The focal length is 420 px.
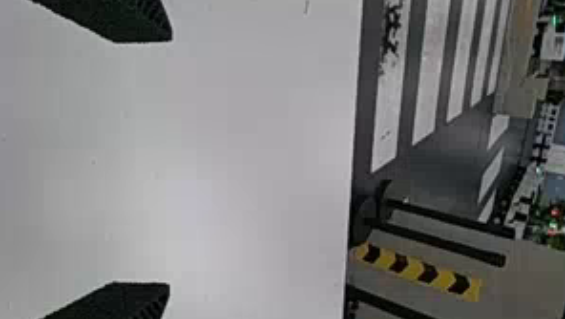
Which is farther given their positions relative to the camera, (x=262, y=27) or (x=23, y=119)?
(x=262, y=27)

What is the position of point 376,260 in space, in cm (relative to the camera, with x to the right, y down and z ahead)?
(61.2, 65.2, 261.2)

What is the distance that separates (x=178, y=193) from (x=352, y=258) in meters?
2.474

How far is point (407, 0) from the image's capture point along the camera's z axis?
2547 millimetres

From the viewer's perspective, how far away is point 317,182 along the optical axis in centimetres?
58.1

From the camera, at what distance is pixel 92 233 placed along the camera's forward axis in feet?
1.089

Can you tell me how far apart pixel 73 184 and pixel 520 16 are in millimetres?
6839

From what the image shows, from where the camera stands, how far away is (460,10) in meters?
3.517

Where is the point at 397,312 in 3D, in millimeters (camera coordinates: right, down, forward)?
(486, 642, 1688)

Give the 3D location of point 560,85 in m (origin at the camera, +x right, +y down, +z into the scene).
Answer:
(9.064, -2.444, 12.571)

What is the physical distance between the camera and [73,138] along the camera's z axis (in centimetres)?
30.5

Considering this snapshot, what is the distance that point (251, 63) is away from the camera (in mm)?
430

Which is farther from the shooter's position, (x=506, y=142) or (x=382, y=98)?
(x=506, y=142)

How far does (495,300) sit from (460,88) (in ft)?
8.108

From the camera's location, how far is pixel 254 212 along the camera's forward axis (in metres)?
0.484

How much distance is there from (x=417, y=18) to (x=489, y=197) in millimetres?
6150

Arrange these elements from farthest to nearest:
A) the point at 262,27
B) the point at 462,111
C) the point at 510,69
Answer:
the point at 510,69 → the point at 462,111 → the point at 262,27

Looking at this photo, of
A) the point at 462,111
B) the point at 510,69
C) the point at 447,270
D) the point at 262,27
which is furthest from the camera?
the point at 510,69

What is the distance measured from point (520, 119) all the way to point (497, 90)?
4.143m

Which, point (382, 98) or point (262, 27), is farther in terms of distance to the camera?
point (382, 98)

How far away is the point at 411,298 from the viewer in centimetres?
257.7

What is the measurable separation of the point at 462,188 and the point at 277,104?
17.602 feet

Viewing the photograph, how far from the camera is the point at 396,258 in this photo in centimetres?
253.3
